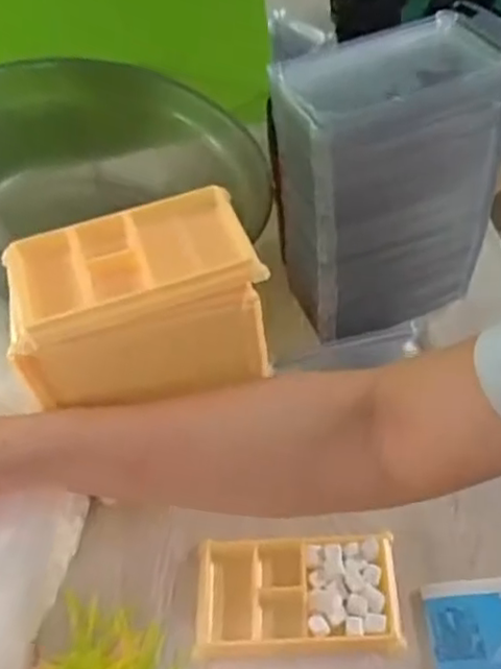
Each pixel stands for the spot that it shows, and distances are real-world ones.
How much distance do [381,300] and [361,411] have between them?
21.1 cm

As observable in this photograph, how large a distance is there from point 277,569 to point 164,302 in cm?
21.8

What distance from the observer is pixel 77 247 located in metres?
0.39

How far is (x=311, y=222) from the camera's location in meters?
0.47

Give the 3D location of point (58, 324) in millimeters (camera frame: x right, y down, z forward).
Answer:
(-100, -6, 354)

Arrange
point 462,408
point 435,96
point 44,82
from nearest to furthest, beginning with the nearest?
point 462,408
point 435,96
point 44,82

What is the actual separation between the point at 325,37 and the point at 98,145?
315mm

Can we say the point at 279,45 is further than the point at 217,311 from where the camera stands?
Yes

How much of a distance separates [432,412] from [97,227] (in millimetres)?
220

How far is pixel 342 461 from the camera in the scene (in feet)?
1.17

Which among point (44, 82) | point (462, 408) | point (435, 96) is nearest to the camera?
point (462, 408)

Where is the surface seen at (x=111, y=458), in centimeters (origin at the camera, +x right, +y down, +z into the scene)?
(-7.6, 6.7, 37.0)

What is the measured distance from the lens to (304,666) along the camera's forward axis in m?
0.43

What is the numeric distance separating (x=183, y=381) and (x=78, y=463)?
77 millimetres

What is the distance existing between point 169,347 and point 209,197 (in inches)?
3.71

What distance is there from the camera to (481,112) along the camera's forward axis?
1.470 ft

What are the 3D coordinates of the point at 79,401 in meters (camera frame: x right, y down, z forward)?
(-0.101, 0.039, 0.405)

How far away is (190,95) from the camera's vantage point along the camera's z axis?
2.176 feet

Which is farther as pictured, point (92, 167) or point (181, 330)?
point (92, 167)

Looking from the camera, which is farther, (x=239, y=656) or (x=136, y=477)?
(x=239, y=656)

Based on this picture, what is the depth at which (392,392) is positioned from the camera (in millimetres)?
353

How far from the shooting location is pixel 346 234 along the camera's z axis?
478 mm

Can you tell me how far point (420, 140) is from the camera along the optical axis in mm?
431
